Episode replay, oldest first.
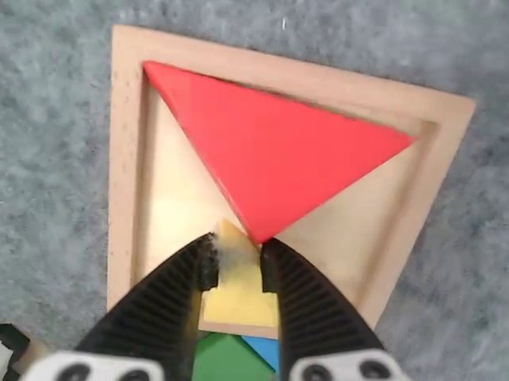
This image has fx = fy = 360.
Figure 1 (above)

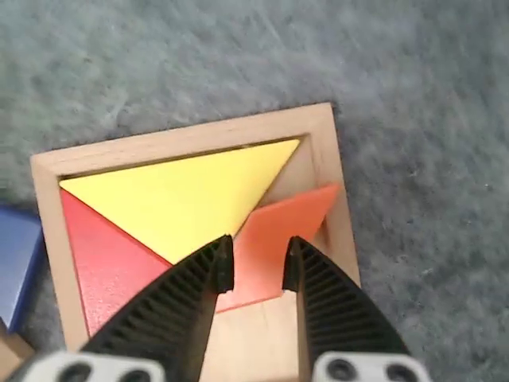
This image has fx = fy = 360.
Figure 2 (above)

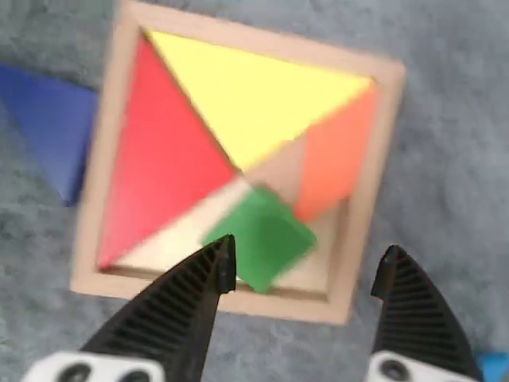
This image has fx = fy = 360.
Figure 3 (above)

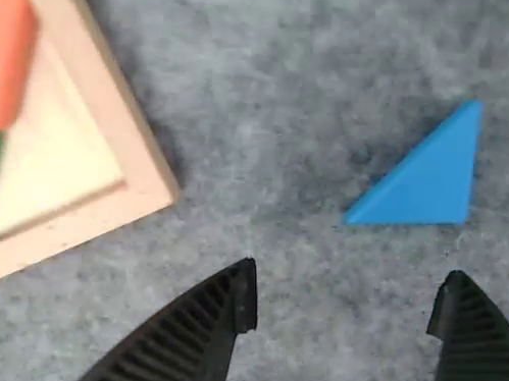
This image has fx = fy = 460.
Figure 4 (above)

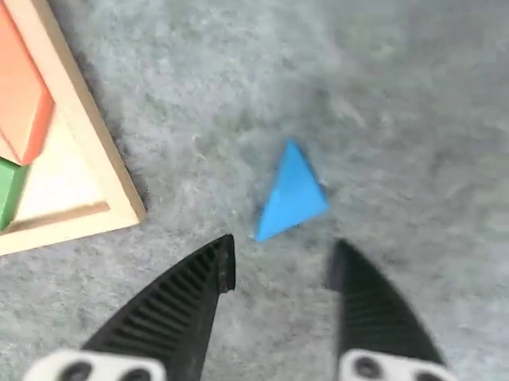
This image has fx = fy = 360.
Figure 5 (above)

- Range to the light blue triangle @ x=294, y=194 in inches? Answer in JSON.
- {"value_in": 6.3}
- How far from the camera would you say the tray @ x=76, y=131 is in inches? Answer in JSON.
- {"value_in": 5.9}
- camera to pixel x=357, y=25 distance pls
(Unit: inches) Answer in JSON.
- {"value_in": 5.2}
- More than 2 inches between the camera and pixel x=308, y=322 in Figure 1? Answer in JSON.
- {"value": true}
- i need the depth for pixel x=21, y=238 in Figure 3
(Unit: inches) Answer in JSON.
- {"value_in": 6.4}
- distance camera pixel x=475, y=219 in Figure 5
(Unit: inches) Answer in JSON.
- {"value_in": 6.6}
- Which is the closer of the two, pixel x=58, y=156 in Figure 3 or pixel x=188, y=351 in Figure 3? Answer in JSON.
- {"value": "pixel x=188, y=351 in Figure 3"}
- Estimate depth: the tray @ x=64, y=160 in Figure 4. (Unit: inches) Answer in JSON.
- {"value_in": 5.5}
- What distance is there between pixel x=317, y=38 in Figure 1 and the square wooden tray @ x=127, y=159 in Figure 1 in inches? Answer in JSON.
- {"value_in": 3.2}
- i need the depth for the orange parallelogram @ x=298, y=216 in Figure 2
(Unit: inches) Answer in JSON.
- {"value_in": 5.6}
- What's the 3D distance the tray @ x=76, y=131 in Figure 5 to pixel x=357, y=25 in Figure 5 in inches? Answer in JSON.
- {"value_in": 4.6}
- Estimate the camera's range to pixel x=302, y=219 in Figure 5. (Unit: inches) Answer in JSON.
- {"value_in": 6.5}
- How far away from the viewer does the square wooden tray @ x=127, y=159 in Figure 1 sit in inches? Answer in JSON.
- {"value_in": 5.3}
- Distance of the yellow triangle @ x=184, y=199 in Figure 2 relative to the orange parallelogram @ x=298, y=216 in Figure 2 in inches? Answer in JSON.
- {"value_in": 1.9}
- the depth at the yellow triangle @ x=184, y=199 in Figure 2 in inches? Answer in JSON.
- {"value_in": 5.8}
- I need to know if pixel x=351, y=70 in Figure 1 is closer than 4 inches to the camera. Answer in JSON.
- {"value": false}
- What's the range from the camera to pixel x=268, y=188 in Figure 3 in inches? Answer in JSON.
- {"value_in": 6.5}
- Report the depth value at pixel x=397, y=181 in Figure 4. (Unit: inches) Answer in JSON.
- {"value_in": 5.1}
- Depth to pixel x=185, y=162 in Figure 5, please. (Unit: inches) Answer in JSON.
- {"value_in": 6.2}
